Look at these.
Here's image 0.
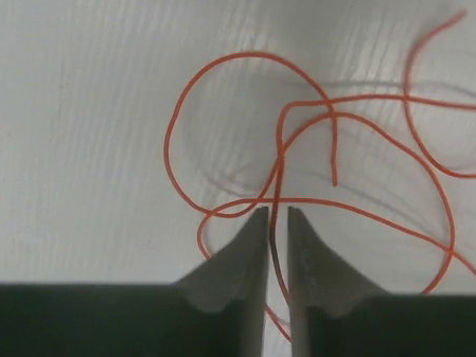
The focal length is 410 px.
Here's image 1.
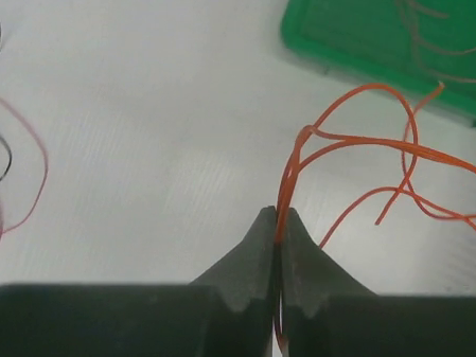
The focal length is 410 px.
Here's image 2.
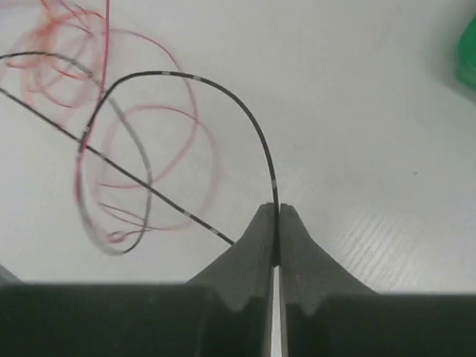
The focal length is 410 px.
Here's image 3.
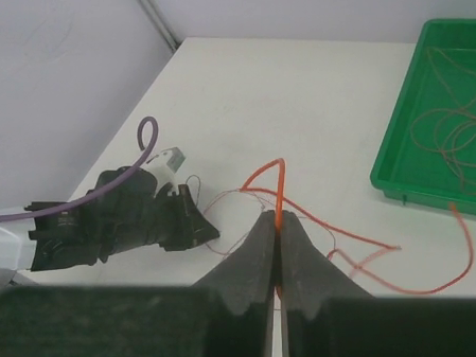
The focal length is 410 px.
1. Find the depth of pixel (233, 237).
Around 72.4 cm.
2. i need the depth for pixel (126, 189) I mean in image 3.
It's 54.9 cm away.
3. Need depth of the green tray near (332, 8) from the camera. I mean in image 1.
About 38.7 cm.
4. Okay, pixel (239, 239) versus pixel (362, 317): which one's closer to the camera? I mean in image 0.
The nearer one is pixel (362, 317).
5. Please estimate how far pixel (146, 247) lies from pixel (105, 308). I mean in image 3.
About 77.9 cm.
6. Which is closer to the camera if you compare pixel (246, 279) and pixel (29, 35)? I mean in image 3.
Should be pixel (246, 279).
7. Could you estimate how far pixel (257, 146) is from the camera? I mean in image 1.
Somewhere near 38.7 cm.
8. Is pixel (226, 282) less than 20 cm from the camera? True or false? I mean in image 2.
True.
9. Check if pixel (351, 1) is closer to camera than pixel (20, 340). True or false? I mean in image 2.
False.
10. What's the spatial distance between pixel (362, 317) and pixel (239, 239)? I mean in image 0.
Best guess: 7.3 cm.
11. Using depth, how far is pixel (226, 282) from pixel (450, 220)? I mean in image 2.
Just about 28.4 cm.
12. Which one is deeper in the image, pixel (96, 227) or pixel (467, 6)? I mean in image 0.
Pixel (96, 227) is farther.
